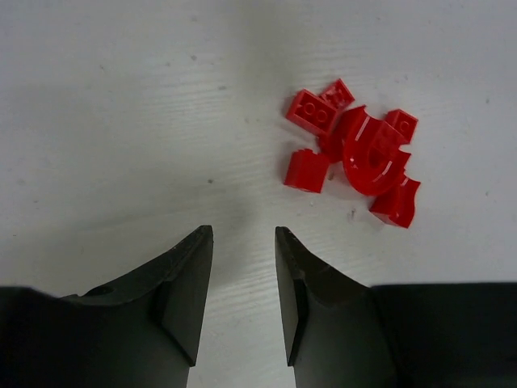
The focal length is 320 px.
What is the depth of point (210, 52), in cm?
16.1
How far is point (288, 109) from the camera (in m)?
0.173
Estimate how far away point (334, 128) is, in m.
0.183
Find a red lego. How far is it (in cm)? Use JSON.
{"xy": [308, 170], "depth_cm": 16.5}
